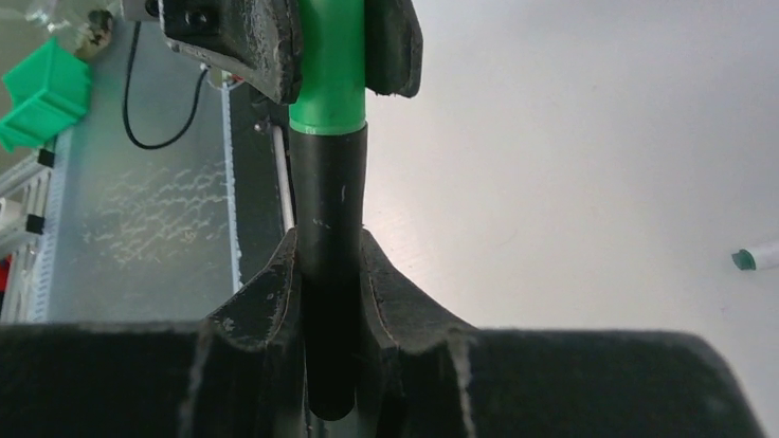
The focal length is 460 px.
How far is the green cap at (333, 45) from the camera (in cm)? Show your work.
True size ≈ 1.2 cm
Edge pixels: (304, 45), (364, 45)
Apparent size = 364 − 304 = 60 px
Distance = focal length × true size ÷ apparent size = 460 × 1.2 ÷ 60 = 9.2 cm
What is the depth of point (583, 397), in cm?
3.2
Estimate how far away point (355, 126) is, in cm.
9.1
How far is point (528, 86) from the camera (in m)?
0.373
